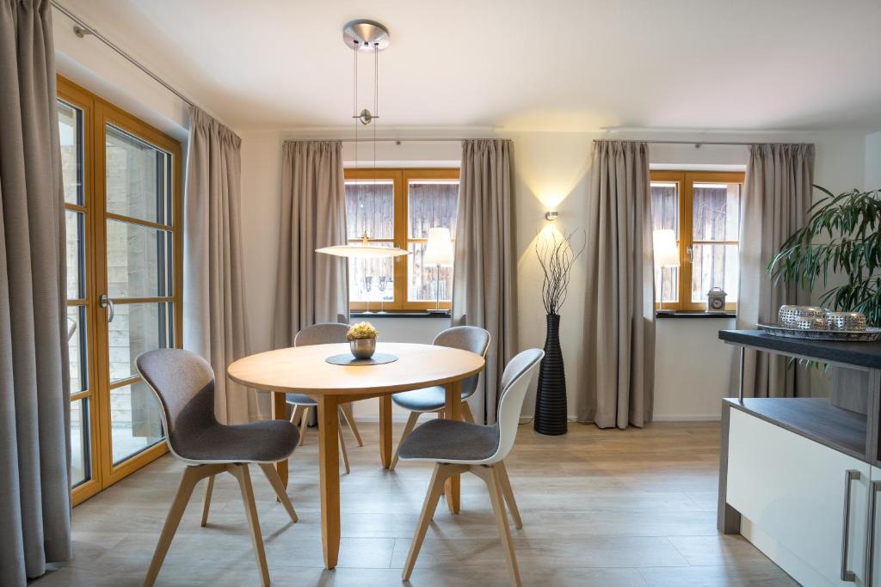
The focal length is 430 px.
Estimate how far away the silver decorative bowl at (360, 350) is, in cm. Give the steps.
Edges: (349, 347), (375, 347)
Actual size ≈ 13.7 cm
Size in the image = 375 − 349 = 26 px
Depth = focal length × actual size / size in the image = 430 × 13.7 / 26 = 226.6 cm
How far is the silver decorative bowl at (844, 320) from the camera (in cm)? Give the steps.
Edges: (826, 321), (866, 321)
Actual size ≈ 15.4 cm
Size in the image = 866 − 826 = 40 px
Depth = focal length × actual size / size in the image = 430 × 15.4 / 40 = 165.6 cm
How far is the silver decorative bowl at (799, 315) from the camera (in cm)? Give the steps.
Edges: (778, 316), (826, 318)
Actual size ≈ 19.4 cm
Size in the image = √((826 − 778)² + (318 − 316)²) = 48 px
Depth = focal length × actual size / size in the image = 430 × 19.4 / 48 = 173.8 cm
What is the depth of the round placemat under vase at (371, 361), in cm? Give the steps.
Edges: (325, 359), (398, 359)
Actual size ≈ 37.5 cm
Size in the image = 398 − 325 = 73 px
Depth = focal length × actual size / size in the image = 430 × 37.5 / 73 = 220.9 cm
